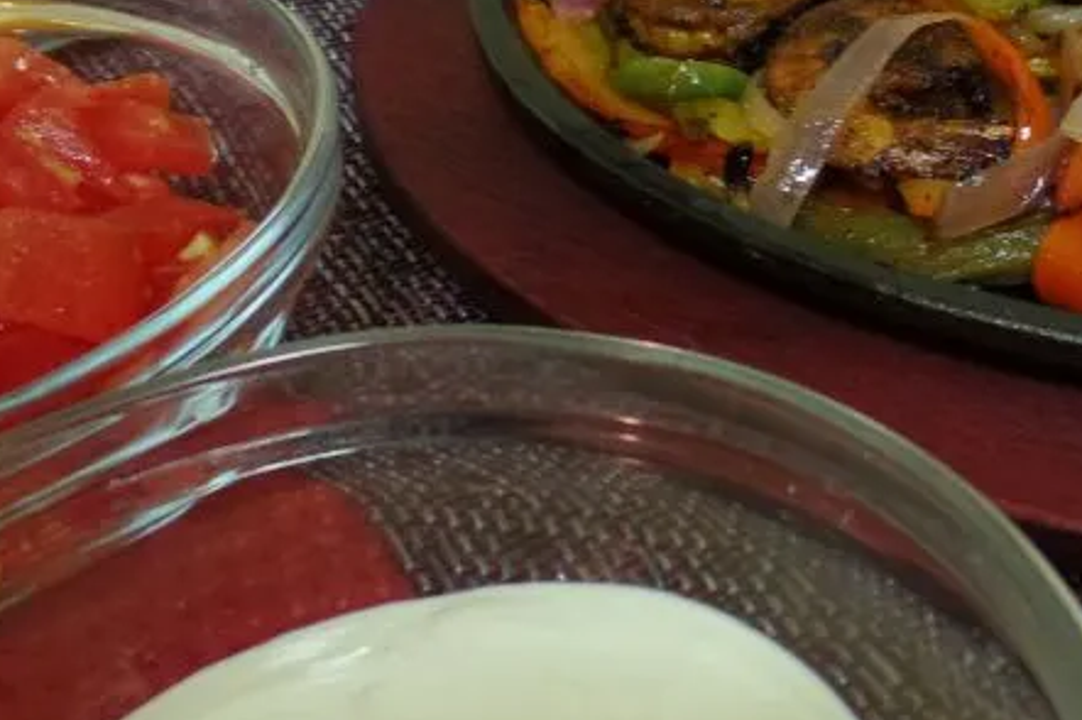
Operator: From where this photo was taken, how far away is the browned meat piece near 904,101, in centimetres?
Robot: Approximately 43.0 cm.
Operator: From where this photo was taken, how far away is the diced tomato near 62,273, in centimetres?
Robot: Approximately 35.2 cm.
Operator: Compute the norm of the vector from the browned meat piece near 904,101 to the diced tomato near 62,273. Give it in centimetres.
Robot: Estimated: 13.8 cm.
